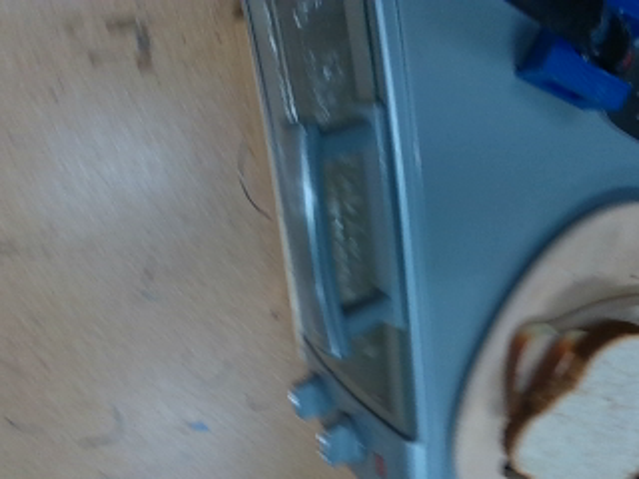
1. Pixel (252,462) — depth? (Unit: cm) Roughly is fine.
Approximately 64 cm
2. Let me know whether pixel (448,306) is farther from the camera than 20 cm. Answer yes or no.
Yes
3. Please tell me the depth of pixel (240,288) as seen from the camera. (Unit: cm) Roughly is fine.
Approximately 57 cm
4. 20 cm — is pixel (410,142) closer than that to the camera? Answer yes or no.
No
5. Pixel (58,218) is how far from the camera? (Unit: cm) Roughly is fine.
Approximately 51 cm
